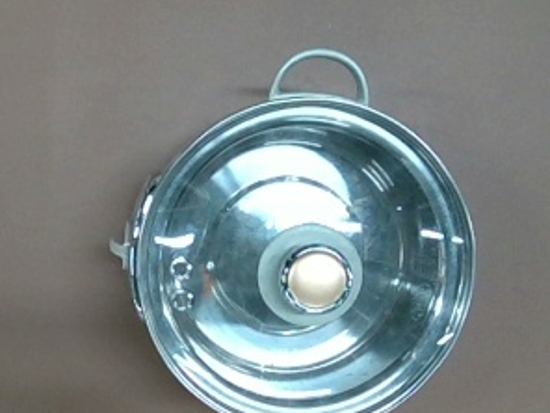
Input: how about the point at 4,354, is it farther than 100 cm from the camera
Output: no
Input: depth of the point at 19,320
I need it in centimetres. Reply in plain English.
Output: Seen from the camera, the point at 19,320 lies at a depth of 61.7 cm.
Input: What's the as-the-crow-flies distance from the point at 4,354 to the point at 478,261, in centimetres? Reply in plain English.
Output: A straight line from the point at 4,354 to the point at 478,261 would be 43.3 cm long.
